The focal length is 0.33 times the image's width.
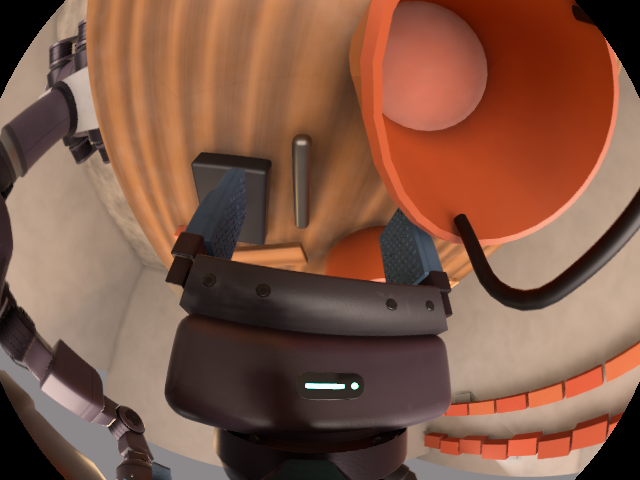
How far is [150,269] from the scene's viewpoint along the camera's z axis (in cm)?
209.9

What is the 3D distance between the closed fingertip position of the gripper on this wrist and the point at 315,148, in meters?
0.106

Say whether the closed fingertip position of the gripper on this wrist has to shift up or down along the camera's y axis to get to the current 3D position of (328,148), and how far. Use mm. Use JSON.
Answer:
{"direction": "up", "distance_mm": 74}

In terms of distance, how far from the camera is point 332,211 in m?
0.276

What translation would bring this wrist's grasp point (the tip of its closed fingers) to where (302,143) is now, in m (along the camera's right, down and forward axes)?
(-0.017, -0.069, 0.052)

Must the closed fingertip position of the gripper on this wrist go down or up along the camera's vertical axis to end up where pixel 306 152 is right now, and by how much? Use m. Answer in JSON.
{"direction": "up", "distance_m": 0.063}

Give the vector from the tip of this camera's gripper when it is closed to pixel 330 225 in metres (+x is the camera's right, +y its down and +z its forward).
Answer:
(0.014, 0.000, 0.168)

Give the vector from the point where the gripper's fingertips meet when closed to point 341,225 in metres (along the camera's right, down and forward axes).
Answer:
(0.030, 0.000, 0.167)

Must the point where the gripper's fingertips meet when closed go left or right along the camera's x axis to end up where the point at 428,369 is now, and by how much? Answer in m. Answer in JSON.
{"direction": "right", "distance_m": 0.035}

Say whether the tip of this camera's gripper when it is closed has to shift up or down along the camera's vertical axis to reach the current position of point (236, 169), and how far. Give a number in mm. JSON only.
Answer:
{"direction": "up", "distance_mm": 18}

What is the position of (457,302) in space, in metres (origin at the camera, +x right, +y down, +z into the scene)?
(1.556, 0.707, 1.963)

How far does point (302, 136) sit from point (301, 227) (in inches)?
4.82

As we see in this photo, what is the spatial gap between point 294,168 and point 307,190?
0.103ft

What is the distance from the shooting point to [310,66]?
0.138 m

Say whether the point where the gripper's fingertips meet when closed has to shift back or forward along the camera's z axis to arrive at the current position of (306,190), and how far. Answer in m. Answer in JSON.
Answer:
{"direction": "forward", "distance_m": 0.097}

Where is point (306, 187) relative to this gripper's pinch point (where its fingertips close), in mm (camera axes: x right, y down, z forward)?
(-15, -36, 94)

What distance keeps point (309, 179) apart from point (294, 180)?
0.016 m

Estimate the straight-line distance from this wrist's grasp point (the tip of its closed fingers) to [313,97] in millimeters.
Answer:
114

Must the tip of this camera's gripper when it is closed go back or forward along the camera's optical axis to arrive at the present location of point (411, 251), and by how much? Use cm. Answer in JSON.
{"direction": "back", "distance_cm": 2.5}

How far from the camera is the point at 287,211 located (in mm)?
279
